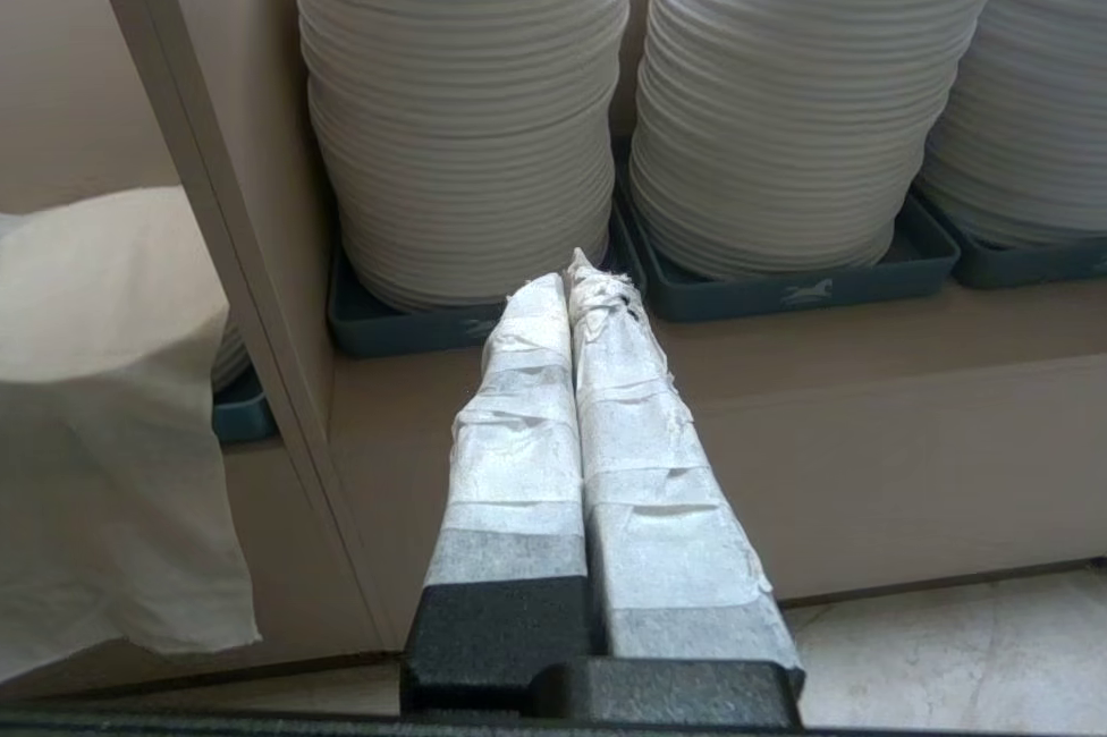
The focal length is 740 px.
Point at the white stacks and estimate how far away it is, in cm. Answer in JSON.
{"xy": [470, 113], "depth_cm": 48.7}
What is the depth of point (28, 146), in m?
0.721
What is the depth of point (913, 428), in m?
0.618
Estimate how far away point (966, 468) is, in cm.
67.1
